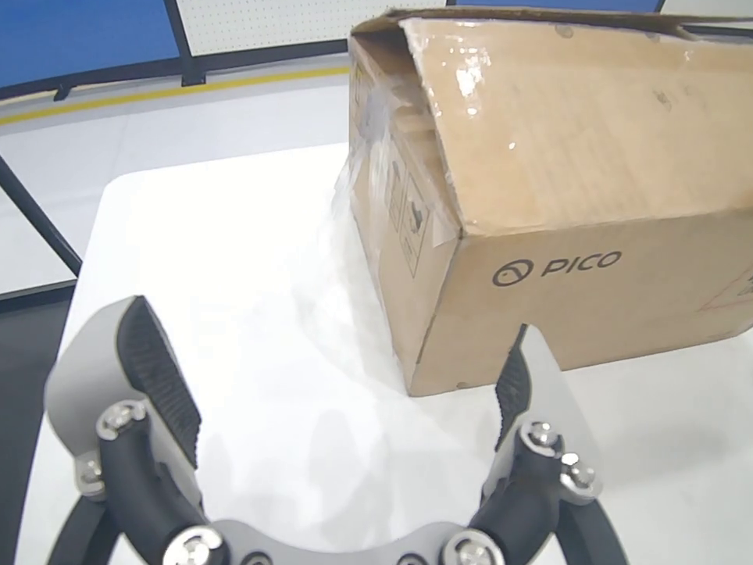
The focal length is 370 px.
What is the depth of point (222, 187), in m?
0.432
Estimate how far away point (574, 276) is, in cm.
18.5
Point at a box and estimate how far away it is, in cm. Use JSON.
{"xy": [597, 194], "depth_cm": 16.1}
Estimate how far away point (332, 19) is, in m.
1.978
